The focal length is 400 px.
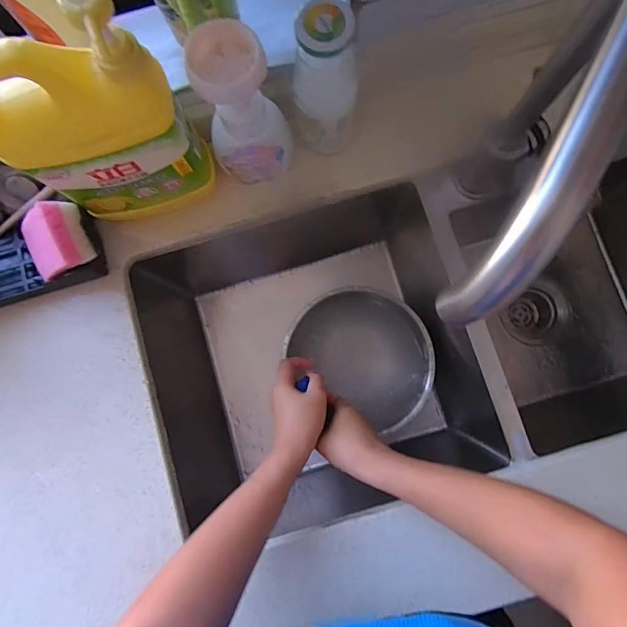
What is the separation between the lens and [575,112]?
156mm

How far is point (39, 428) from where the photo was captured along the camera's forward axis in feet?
1.53

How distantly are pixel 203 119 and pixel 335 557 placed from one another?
483 mm

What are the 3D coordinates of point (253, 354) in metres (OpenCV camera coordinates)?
(-0.102, 0.070, 0.686)

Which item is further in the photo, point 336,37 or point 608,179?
point 608,179

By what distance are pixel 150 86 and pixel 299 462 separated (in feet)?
1.19

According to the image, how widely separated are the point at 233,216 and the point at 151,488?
12.63 inches

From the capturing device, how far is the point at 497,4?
15.94 inches

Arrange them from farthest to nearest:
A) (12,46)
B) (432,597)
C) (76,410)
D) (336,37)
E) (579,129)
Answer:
(76,410) > (432,597) > (336,37) > (12,46) > (579,129)

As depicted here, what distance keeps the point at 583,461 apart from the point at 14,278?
67.4cm

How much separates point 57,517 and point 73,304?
236 mm

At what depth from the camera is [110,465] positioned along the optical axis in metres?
0.45

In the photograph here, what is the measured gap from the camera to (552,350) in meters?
0.64

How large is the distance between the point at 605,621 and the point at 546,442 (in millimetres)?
435

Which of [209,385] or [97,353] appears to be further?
[209,385]

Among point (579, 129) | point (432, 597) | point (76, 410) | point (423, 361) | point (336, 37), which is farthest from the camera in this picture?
point (423, 361)

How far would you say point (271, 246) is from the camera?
0.73 metres

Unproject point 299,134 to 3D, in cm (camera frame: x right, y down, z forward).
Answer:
(-1.6, -20.5, 45.8)

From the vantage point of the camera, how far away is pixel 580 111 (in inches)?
6.14

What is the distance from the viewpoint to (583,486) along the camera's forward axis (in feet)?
1.40

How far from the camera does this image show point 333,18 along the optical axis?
320mm

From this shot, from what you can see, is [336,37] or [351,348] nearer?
[336,37]

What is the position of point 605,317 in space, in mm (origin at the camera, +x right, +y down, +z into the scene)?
(465, 7, 638)
